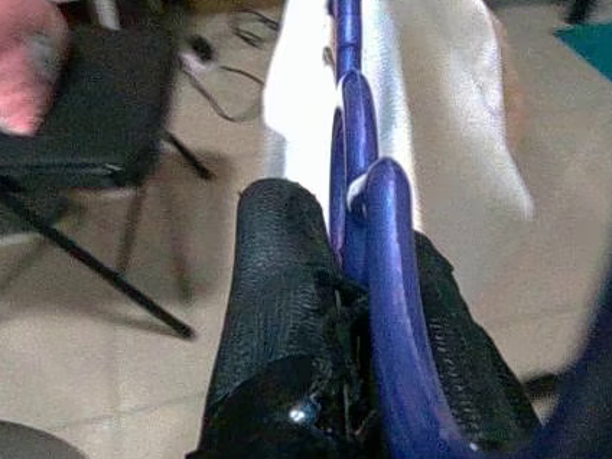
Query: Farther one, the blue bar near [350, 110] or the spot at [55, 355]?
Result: spot at [55, 355]
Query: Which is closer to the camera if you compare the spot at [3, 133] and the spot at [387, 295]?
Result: spot at [387, 295]
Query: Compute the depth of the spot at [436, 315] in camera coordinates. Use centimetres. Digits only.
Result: 6.7
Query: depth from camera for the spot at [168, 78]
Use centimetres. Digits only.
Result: 90.0
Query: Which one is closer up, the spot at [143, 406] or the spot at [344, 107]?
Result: spot at [344, 107]
